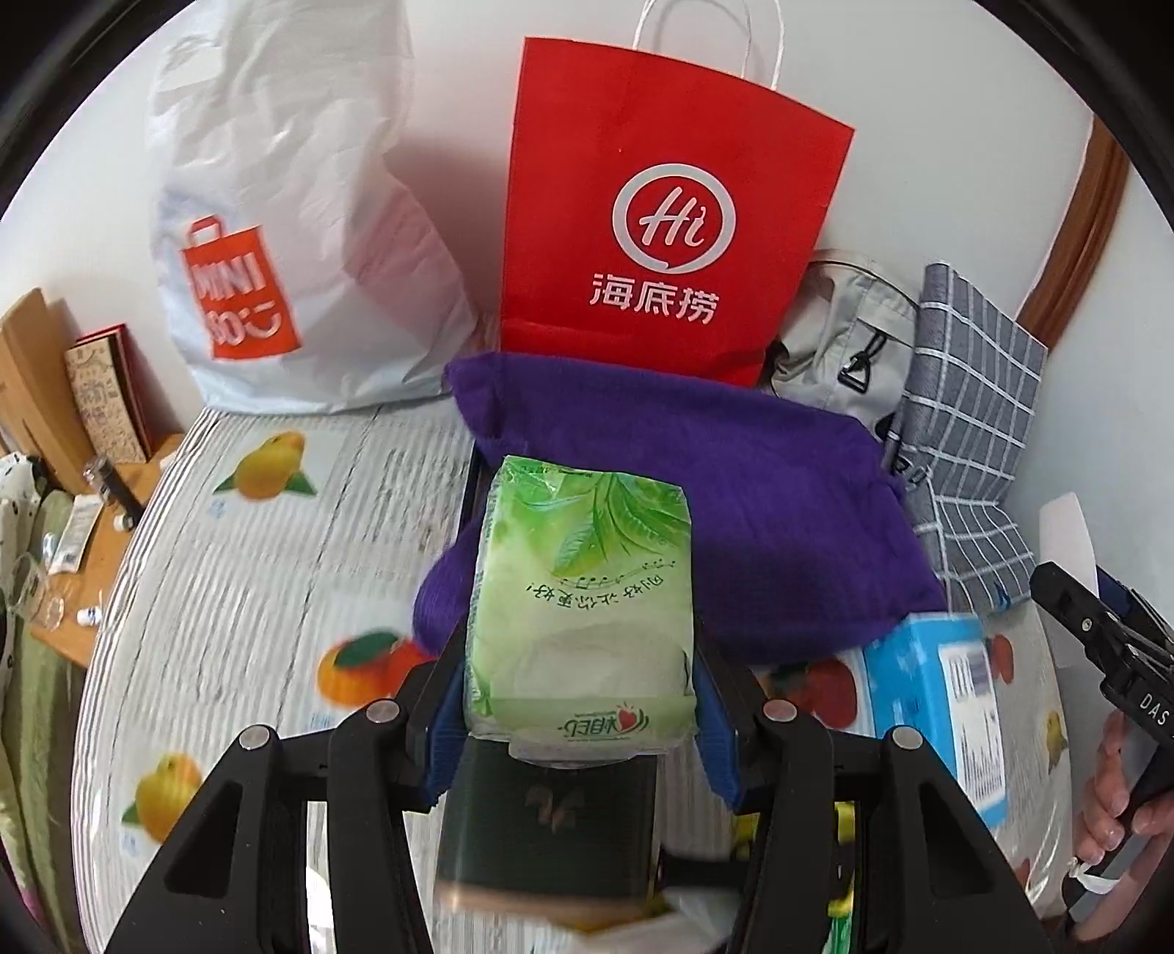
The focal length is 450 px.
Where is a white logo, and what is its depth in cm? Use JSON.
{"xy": [690, 213], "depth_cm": 24.8}
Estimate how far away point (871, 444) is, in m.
0.333
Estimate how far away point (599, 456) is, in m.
0.316
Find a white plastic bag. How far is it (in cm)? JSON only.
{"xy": [312, 289], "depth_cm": 19.6}
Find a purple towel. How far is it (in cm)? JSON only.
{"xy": [808, 561], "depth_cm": 29.1}
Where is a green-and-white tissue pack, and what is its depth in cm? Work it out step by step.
Pixel: (580, 614)
Edge pixels: (470, 607), (692, 613)
Size in pixels = √((692 − 470)² + (613 − 607)²) = 222 px
Physical size ≈ 5.2 cm
Depth = focal length × physical size / size in pixels = 450 × 5.2 / 222 = 10.5 cm
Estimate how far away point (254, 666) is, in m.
0.193
